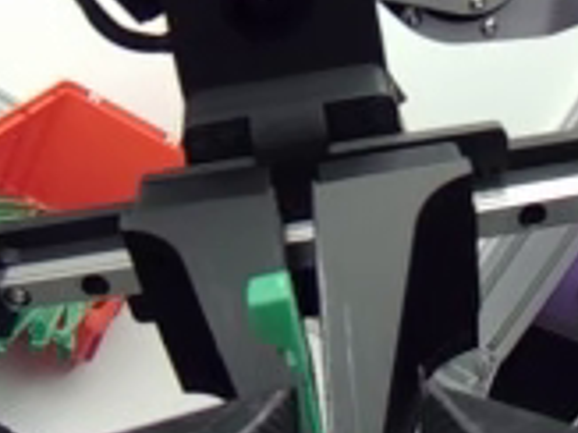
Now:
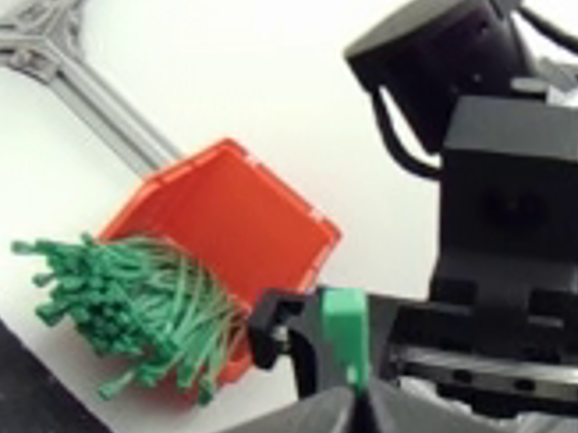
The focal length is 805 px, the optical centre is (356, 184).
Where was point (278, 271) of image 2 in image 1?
hidden
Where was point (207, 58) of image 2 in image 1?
[38, 7]
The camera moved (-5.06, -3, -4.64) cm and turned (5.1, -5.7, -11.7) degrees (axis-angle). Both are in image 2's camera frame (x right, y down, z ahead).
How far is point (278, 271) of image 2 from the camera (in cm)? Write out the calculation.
Match in image 1: hidden, so can't triangulate
Estimated depth ≈ 71.4 cm
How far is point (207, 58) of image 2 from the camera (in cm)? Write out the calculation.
Match in image 1: (38, 7)
Lens distortion: too large to triangulate
Estimated depth ≈ 86.0 cm
